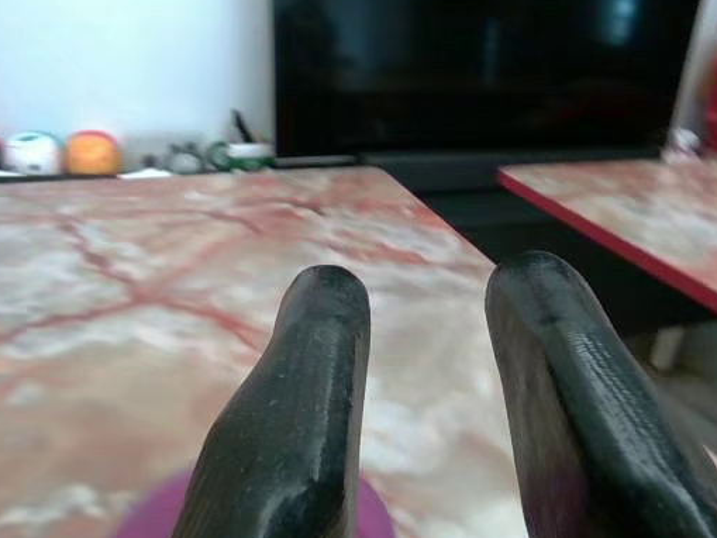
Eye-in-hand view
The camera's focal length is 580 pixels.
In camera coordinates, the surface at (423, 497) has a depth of 0.262 m.
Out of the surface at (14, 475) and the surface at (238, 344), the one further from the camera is the surface at (238, 344).
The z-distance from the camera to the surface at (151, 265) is 0.485 m.
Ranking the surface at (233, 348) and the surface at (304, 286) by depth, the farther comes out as the surface at (233, 348).
